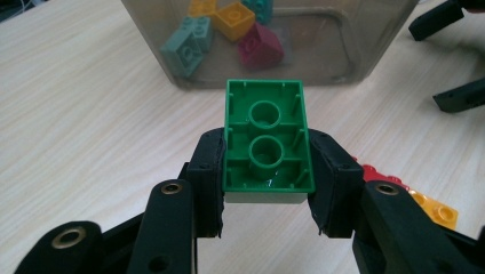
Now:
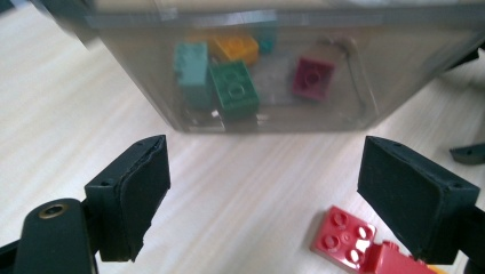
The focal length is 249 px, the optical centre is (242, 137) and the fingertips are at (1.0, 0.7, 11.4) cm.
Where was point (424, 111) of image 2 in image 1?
[412, 69]
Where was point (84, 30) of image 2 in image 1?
out of view
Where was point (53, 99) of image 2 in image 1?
[73, 68]
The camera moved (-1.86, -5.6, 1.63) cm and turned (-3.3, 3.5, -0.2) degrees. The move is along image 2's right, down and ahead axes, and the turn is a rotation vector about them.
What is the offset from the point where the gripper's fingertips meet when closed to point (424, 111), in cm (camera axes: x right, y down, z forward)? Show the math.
Same point in image 1: (412, 69)
Lens distortion: small
Without the rotation = (412, 69) rotated by (3.3, -3.5, 0.2) degrees = (393, 57)
Disparity in y = 57 - 111 = -54 px
Pixels from centre = 57 - 137 = -80 px
Depth = (focal length * move down - pixels from centre * move ahead) / disparity = (249 * (-5.6) - (-80) * 1.63) / (-54) = (-1394.4 - (-130.4)) / (-54) = -1264 / (-54) = 23.4 cm
Right of the camera ≈ 17.4 cm
Down from the camera ≈ -2.4 cm
Offset = (right, down, depth) - fingertips = (17.4, -2.4, 23.4) - (1.0, 0.7, 11.4) = (16.4, -3.1, 12.0) cm
Between the fingers? no
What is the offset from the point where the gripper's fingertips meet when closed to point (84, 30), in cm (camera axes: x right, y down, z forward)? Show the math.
Same point in image 1: out of view, so can't triangulate
Depth ≈ 10.3 cm
Right of the camera = (x - centre x) * depth / focal length = (84 - 242) * 10.3 / 249 = -6.5 cm
Down from the camera = (y - centre y) * depth / focal length = (30 - 137) * 10.3 / 249 = -4.4 cm
Offset = (right, down, depth) - fingertips = (-6.5, -4.4, 10.3) - (1.0, 0.7, 11.4) = (-7.5, -5.1, -1.1) cm
Between the fingers? no
